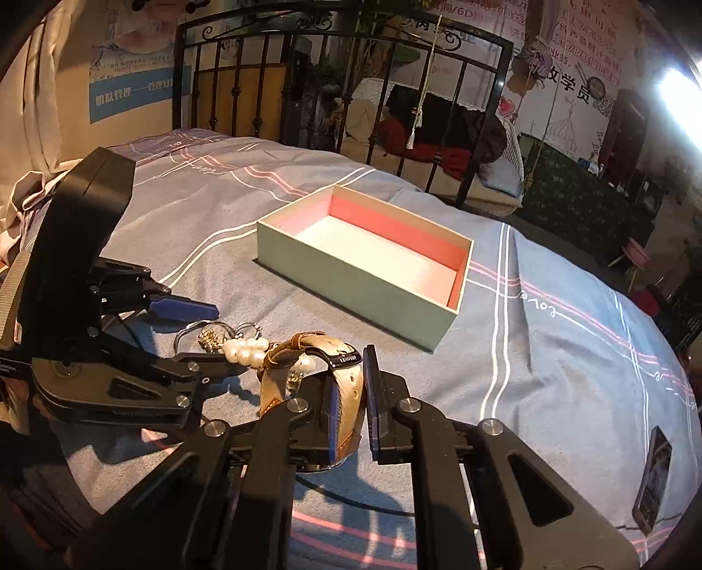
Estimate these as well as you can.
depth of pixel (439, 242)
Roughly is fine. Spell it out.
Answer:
Thirty-two centimetres
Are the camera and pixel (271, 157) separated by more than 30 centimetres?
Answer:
Yes
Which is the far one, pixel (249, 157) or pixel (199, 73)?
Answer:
Pixel (199, 73)
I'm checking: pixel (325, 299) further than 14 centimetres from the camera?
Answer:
Yes
